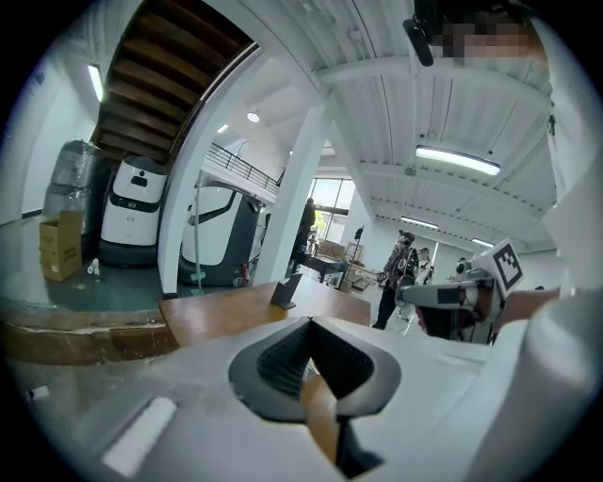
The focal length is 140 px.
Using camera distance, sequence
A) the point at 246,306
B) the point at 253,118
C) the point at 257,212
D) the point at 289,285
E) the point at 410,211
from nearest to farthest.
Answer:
the point at 246,306 < the point at 289,285 < the point at 257,212 < the point at 410,211 < the point at 253,118

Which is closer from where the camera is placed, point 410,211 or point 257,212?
point 257,212

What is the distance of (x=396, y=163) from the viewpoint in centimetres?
206.7

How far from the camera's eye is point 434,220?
307.0cm

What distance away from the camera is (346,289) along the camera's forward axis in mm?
3363

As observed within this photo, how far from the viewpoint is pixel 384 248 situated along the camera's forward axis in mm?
4924

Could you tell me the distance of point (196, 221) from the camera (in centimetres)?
84.7

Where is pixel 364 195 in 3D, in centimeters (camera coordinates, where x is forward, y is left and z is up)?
(331.9, -150.0, 121.7)

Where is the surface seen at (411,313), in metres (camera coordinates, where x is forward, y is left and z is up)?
(2.445, -2.284, -1.488)

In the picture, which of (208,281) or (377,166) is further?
(377,166)

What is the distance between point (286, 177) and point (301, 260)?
39.97 inches

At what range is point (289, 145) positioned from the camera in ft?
19.368

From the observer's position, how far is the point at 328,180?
6294 mm

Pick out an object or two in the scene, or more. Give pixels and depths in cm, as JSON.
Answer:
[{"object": "stand", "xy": [283, 291], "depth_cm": 58.4}, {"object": "table", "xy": [211, 313], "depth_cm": 38.7}]

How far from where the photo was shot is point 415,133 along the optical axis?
112.1 centimetres

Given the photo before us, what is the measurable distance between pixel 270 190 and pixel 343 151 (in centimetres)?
521.3

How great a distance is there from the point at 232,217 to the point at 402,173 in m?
2.714

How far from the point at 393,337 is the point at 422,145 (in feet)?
7.041
